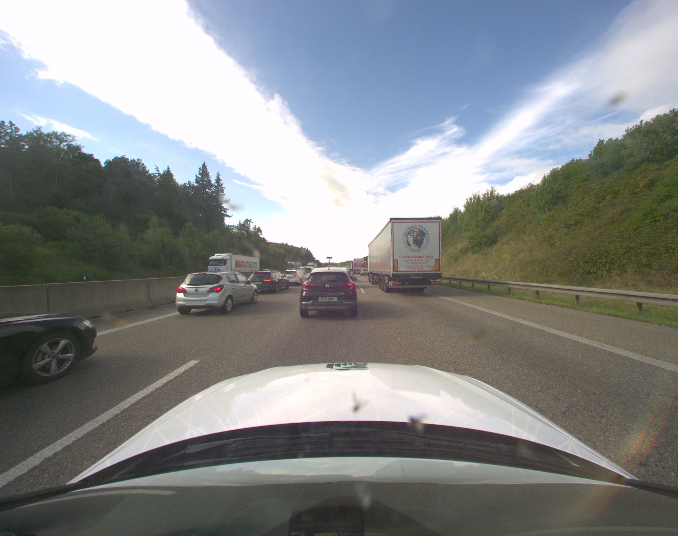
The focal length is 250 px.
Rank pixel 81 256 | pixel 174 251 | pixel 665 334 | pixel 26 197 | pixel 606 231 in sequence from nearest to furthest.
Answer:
pixel 665 334
pixel 606 231
pixel 81 256
pixel 174 251
pixel 26 197

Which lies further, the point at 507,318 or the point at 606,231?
the point at 606,231

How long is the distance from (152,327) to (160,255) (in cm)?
4128

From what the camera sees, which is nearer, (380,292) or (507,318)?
(507,318)

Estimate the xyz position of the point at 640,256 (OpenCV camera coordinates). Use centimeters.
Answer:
(1286, -43, 1100)

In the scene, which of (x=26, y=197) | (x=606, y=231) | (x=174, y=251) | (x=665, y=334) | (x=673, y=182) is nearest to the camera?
(x=665, y=334)

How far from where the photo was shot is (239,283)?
32.2ft

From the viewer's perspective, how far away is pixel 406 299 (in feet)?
39.3

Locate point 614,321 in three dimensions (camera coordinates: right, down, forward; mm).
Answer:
(7251, 1444, 6785)

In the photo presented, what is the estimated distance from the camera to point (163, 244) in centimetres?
4365

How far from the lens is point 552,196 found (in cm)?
2461

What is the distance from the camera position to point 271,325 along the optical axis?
22.5ft

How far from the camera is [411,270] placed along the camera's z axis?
12717 millimetres

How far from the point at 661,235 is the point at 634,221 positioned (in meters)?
1.97

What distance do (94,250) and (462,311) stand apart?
4149cm

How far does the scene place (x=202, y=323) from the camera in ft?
26.8

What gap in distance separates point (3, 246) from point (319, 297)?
3273 centimetres

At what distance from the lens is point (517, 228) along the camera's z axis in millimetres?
27499

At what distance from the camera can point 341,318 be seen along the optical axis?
24.5ft

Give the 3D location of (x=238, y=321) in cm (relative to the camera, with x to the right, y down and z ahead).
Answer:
(-305, 157, 733)

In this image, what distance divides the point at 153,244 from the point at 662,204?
176 ft

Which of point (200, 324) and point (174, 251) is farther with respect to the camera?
point (174, 251)

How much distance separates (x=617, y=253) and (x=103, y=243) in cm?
4805
